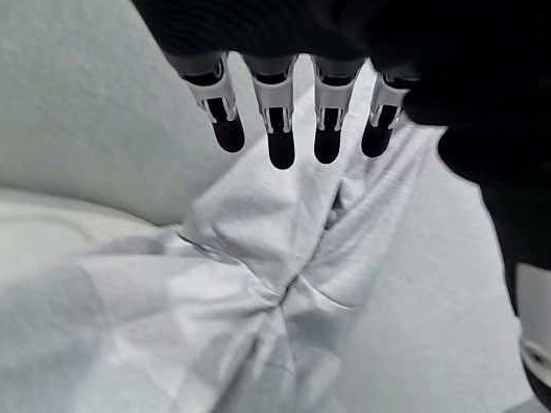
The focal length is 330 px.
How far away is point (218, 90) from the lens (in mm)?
128

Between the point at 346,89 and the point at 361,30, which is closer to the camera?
the point at 361,30

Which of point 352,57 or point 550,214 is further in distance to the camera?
point 352,57

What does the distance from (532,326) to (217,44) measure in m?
0.10

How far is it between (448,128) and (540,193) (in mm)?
20

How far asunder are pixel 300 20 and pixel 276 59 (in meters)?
0.03

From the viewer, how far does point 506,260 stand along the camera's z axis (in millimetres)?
69

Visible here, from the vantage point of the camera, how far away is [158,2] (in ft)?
0.23

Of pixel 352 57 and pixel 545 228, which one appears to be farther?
pixel 352 57

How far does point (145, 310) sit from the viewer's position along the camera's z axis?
22.6cm

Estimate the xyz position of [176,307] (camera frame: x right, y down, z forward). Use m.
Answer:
(-0.068, 0.070, 0.232)

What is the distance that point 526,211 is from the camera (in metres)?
0.06

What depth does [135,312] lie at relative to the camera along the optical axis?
0.735ft

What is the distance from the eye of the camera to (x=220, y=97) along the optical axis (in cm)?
13.3

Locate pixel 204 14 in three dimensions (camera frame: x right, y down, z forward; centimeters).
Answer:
(-1.4, -3.9, 7.0)

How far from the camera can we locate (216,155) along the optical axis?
0.947 feet
